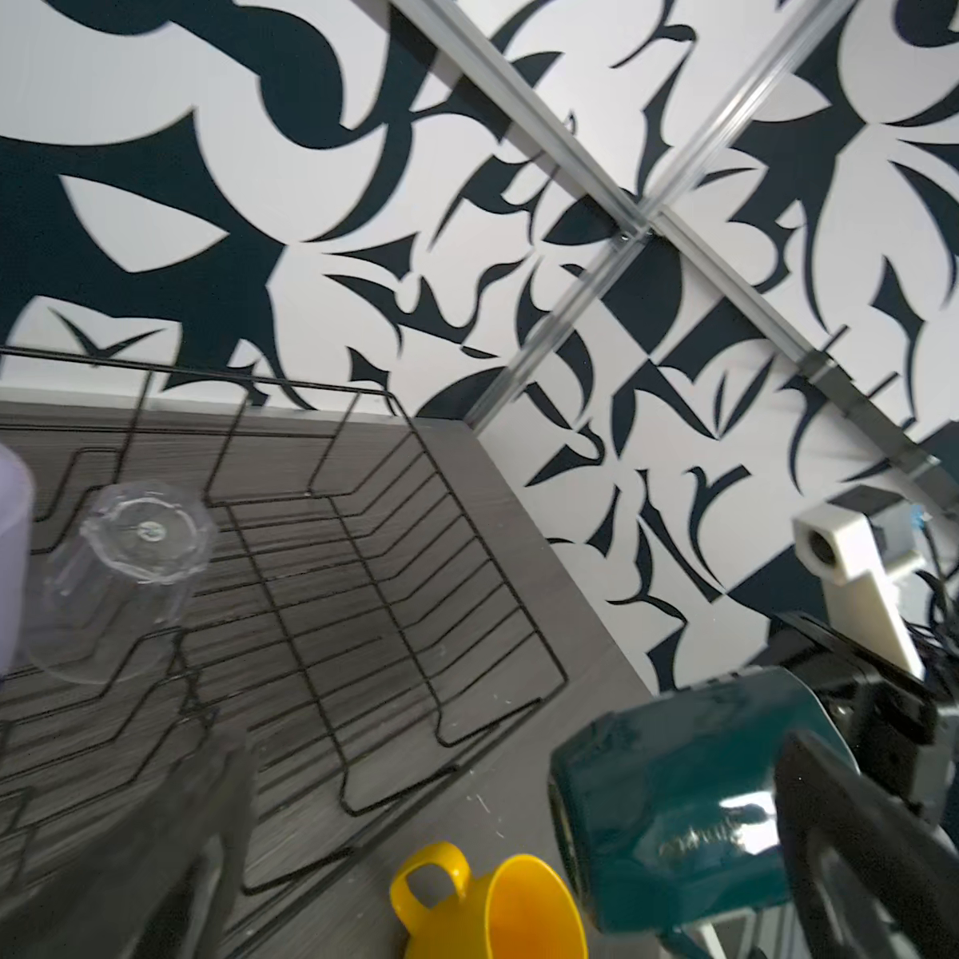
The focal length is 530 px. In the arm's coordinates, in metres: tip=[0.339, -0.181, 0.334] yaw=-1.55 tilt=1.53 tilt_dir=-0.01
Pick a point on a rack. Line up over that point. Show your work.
Rack: at (358, 641)
Going straight down, the gripper lands: below the image
Error right in the image ≈ 0.072 m
Error up in the image ≈ 0.296 m
Image right, in the arm's axes = (cos(yaw), sin(yaw)) = (cos(-1.55), sin(-1.55)) = (0.021, -1.000)
Image up, in the arm's axes = (-sin(yaw), cos(yaw)) = (1.000, 0.021)
Move = error right · image right + error up · image up = 0.072 · (0.021, -1.000) + 0.296 · (1.000, 0.021) = (0.298, -0.066) m
Target = tip + move = (0.339, -0.181) + (0.298, -0.066) = (0.637, -0.247) m
Length of the move = √(0.298² + (-0.066)²) = 0.305 m
Lined up already (within 0.02 m)? 0.305 ≥ 0.02, so no
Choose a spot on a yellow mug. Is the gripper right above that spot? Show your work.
Yellow mug: at (513, 913)
Going straight down, the gripper lands: below the image
Error right in the image ≈ 0.217 m
Error up in the image ≈ 0.119 m
Image right, in the arm's axes = (cos(yaw), sin(yaw)) = (cos(-1.55), sin(-1.55)) = (0.021, -1.000)
Image up, in the arm's axes = (-sin(yaw), cos(yaw)) = (1.000, 0.021)
Move = error right · image right + error up · image up = 0.217 · (0.021, -1.000) + 0.119 · (1.000, 0.021) = (0.124, -0.215) m
Target = tip + move = (0.339, -0.181) + (0.124, -0.215) = (0.463, -0.396) m
Length of the move = √(0.124² + (-0.215)²) = 0.248 m
Lined up (within 0.02 m)? 0.248 ≥ 0.02, so no
